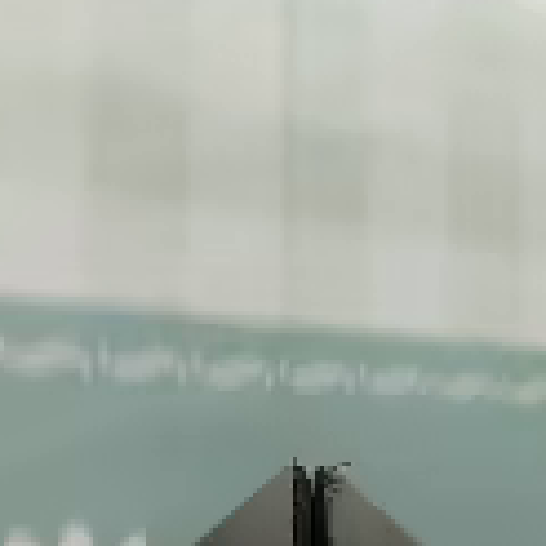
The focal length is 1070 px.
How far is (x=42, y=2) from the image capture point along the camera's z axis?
384 millimetres

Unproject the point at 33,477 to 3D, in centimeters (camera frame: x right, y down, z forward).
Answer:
(-7.9, 6.7, 35.1)

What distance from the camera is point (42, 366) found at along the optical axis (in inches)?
14.18

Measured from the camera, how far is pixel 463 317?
1.447ft

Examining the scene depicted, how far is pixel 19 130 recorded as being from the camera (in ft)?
1.219

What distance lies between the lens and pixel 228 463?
382 millimetres

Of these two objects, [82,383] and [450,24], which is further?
[450,24]

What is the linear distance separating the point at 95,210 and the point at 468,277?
161 millimetres

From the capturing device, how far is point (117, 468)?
1.194ft

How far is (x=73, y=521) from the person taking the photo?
0.354 metres

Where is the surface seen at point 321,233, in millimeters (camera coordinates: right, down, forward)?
(19, -16, 418)

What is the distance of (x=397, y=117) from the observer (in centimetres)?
44.5

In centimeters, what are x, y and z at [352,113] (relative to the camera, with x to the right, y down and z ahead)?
(3.2, -6.5, 43.5)

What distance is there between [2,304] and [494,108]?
23.3 cm

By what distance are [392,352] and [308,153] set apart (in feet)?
0.281

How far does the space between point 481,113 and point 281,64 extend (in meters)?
0.097

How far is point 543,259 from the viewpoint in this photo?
1.530ft

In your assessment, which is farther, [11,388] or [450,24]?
[450,24]

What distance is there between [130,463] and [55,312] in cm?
5.8

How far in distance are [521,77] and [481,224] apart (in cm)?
7.5
